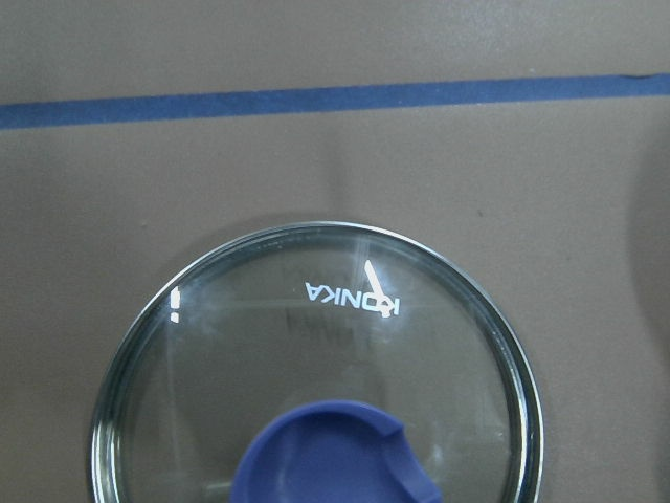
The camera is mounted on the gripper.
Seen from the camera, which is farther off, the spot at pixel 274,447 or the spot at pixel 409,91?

The spot at pixel 409,91

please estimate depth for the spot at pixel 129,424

18.6 centimeters

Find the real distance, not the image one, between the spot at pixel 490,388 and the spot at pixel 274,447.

9.6 centimeters

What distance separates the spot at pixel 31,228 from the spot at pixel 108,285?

3.7 centimeters

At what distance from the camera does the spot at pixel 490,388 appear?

19.9 centimeters

